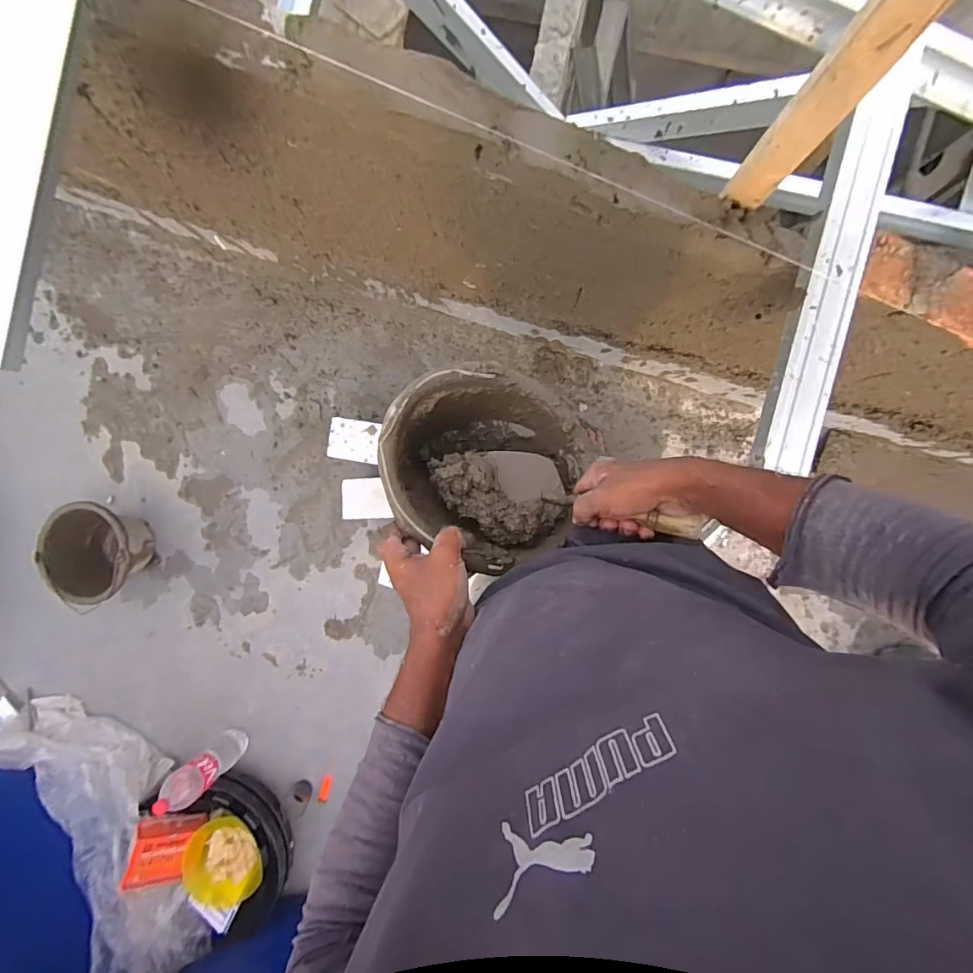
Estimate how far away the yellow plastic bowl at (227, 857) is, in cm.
133.4
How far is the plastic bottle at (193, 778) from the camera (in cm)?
124.4
